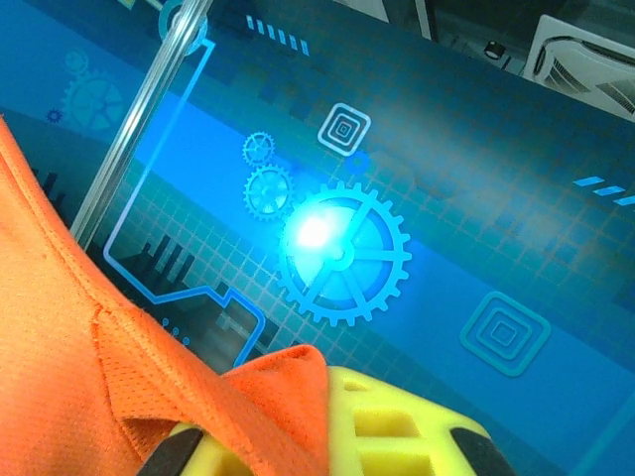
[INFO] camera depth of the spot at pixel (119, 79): 88.3 cm.
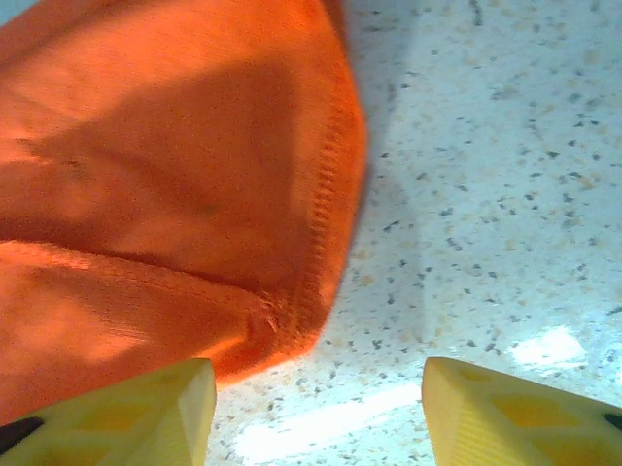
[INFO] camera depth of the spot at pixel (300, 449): 14.4 cm.
